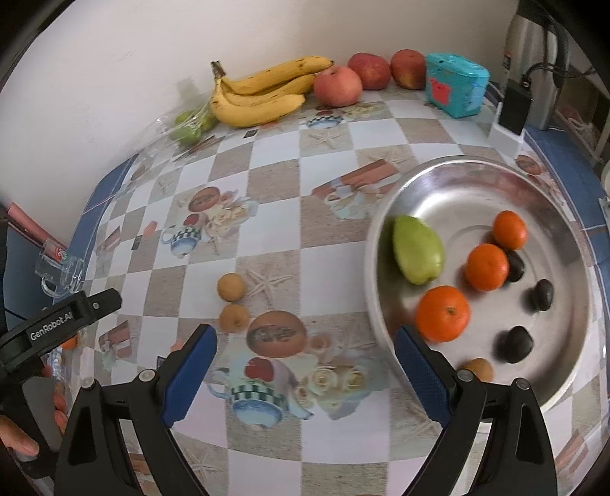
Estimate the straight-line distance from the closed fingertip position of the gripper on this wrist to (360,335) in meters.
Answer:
0.06

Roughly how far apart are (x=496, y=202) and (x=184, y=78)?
577 mm

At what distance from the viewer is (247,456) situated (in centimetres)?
14.1

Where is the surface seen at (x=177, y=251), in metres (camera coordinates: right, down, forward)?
(-0.153, -0.013, 0.255)

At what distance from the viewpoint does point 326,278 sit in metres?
0.19

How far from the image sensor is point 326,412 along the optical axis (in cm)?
14.7

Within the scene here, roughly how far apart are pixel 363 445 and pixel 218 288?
0.572 ft

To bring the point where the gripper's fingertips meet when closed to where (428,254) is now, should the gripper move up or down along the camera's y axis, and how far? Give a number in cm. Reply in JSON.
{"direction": "up", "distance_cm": 4.2}

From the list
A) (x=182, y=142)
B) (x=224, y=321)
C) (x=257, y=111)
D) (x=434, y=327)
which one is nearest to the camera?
(x=434, y=327)

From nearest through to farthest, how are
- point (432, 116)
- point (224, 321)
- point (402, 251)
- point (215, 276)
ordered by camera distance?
point (402, 251) < point (224, 321) < point (215, 276) < point (432, 116)

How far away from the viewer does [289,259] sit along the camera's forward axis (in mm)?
209

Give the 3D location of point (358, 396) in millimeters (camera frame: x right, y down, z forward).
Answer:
(40, 97, 147)

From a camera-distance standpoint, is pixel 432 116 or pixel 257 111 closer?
pixel 432 116

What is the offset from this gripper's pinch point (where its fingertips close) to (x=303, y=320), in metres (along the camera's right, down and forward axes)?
(-0.001, 0.010, 0.054)

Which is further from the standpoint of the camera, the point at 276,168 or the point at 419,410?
the point at 276,168

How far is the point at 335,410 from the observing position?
0.479 ft

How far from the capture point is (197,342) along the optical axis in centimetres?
8.9

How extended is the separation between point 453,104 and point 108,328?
0.58 metres

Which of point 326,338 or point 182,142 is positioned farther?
point 182,142

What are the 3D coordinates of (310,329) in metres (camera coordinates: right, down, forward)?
(0.005, 0.053, 0.178)

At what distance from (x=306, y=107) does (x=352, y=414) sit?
402 mm

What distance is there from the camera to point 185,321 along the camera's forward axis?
211 mm

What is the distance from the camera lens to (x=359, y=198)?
0.22 metres

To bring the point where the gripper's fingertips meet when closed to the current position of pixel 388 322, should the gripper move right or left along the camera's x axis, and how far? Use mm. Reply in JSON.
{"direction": "right", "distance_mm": 54}

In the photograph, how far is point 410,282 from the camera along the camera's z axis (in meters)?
0.17

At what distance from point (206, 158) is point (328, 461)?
40.5cm

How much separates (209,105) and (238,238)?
28.3 centimetres
